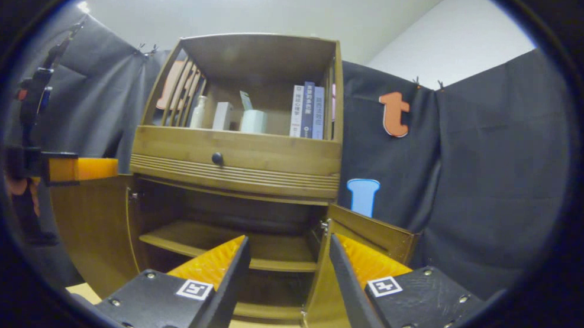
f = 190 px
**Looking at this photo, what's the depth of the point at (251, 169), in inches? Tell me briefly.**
Along the camera's viewing axis, the point at (251, 169) is 16.8in out.

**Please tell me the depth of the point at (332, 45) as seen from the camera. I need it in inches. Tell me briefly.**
In camera coordinates, the point at (332, 45) has a depth of 22.3in.

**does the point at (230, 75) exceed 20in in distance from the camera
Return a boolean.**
true

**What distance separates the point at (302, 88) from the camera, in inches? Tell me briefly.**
The range from the camera to the point at (302, 88) is 27.1in.

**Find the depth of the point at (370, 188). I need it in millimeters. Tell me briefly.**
The camera sees the point at (370, 188) at a depth of 850mm.

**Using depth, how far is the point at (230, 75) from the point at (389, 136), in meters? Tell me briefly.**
The point at (230, 75) and the point at (389, 136) sit about 0.881m from each other.

